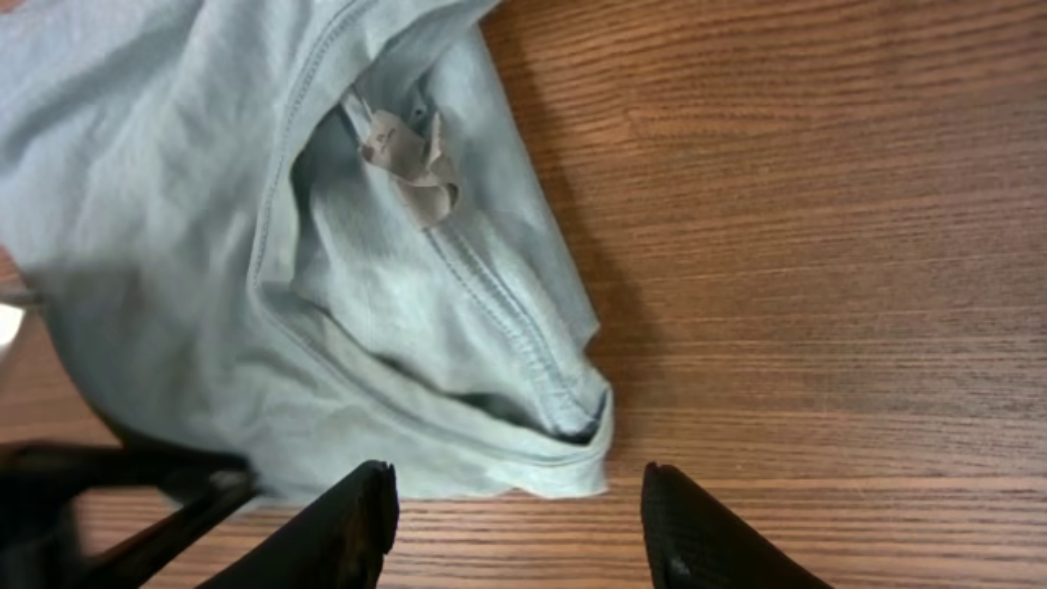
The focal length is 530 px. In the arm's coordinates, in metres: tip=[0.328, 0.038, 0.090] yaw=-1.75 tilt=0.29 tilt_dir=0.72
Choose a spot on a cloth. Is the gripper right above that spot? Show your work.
Cloth: at (303, 332)
Going straight down, the gripper lands at: (583, 328)
Error right in the image ≈ -0.114 m
Error up in the image ≈ -0.011 m
Image right, in the arm's axes = (cos(yaw), sin(yaw)) = (cos(-1.75), sin(-1.75)) = (-0.178, -0.984)
Image up, in the arm's axes = (-sin(yaw), cos(yaw)) = (0.984, -0.178)
Move = error right × image right + error up × image up = -0.114 × (-0.178, -0.984) + (-0.011) × (0.984, -0.178) = (0.009, 0.114) m
Target = tip + move = (0.328, 0.038) + (0.009, 0.114) = (0.337, 0.152) m
Distance to move = √(0.009² + 0.114²) = 0.114 m
Lined up (within 0.02 m)? 0.114 ≥ 0.02, so no
